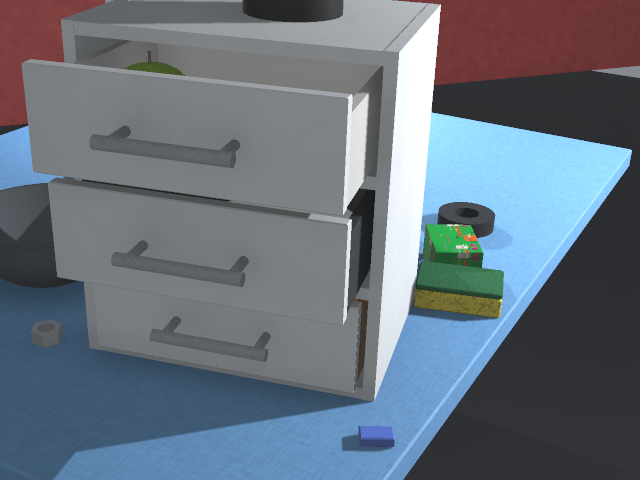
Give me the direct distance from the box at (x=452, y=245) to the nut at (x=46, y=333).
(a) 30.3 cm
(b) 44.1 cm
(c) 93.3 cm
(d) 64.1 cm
(b)
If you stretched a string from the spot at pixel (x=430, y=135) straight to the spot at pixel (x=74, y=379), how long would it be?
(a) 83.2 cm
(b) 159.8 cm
(a)
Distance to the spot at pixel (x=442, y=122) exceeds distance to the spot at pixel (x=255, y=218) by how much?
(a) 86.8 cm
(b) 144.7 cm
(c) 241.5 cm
(a)
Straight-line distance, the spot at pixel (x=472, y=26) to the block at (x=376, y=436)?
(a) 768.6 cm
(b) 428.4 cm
(b)
